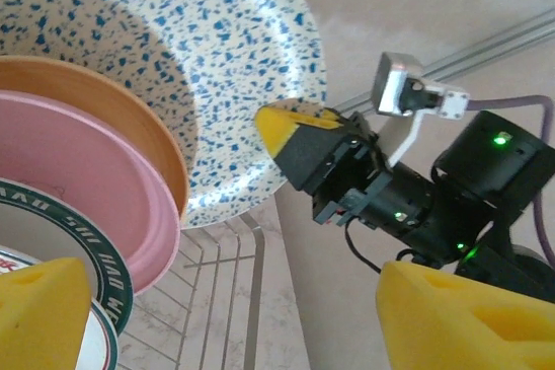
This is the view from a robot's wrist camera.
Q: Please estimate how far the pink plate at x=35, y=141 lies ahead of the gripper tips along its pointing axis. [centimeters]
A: 14.2 centimeters along the approach axis.
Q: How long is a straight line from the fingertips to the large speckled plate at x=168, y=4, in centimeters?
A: 22.7 centimeters in a straight line.
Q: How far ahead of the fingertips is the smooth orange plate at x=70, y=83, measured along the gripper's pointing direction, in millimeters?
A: Close to 164 millimeters.
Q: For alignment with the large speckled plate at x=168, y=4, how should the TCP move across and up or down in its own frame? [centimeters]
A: The gripper should go 4.7 centimeters to the left and 3.0 centimeters up.
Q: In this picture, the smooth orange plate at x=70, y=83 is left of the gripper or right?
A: Easy: left.
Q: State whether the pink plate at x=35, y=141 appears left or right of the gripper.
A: Should be left.
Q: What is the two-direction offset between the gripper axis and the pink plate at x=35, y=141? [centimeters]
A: The sideways and vertical offset from the gripper's axis to the pink plate at x=35, y=141 is 12.1 centimeters to the left and 3.6 centimeters down.
